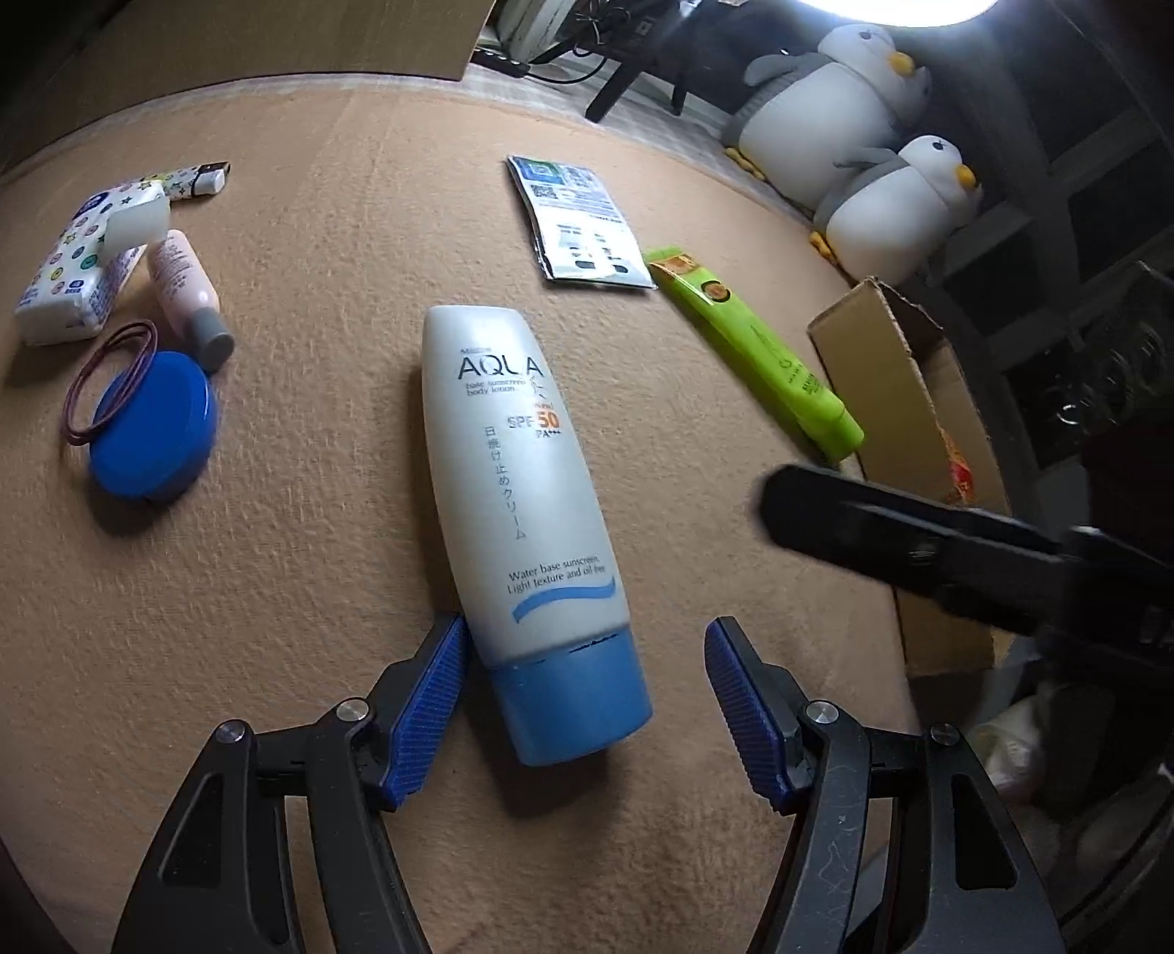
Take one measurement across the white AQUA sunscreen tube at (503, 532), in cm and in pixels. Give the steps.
True size ~ 4.3 cm
Edge pixels: (447, 549), (598, 504)
Size in pixels = sqrt((598 - 447)**2 + (549 - 504)**2) = 158 px
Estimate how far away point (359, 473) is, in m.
0.12
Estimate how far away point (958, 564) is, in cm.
6.1
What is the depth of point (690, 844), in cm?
13.0
